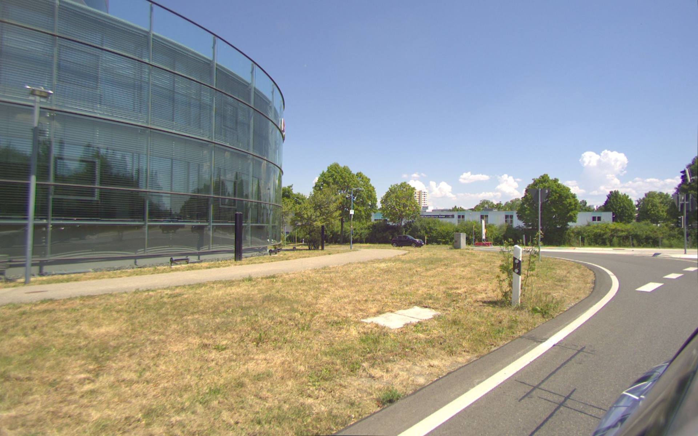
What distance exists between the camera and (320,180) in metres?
62.7

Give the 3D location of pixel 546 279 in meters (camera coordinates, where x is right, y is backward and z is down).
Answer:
(5.05, -9.00, 1.58)

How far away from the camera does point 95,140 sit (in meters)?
12.1

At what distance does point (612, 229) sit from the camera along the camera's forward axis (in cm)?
5531

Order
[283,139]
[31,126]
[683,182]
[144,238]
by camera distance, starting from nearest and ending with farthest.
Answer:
[31,126]
[144,238]
[283,139]
[683,182]

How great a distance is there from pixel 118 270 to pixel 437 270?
31.2 feet

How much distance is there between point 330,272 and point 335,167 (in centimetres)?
5294

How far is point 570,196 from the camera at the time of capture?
189 feet

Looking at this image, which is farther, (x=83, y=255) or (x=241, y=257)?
(x=241, y=257)

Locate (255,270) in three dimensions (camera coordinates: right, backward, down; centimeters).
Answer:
(-272, -1102, 165)

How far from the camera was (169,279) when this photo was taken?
9.05 metres

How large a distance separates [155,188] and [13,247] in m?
4.21

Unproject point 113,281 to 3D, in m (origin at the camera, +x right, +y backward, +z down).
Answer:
(-5.55, -8.69, 1.58)

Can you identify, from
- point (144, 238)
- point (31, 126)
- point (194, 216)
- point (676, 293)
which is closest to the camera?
point (676, 293)

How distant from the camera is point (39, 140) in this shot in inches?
429

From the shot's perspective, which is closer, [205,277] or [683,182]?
[205,277]

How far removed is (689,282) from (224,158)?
1623 cm

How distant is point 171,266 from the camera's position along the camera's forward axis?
39.0 feet

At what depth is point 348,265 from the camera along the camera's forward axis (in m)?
12.1

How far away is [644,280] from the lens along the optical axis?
8.82 metres

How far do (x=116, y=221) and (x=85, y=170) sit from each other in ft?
5.96

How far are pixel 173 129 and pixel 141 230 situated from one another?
149 inches

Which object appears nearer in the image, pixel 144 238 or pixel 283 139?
pixel 144 238
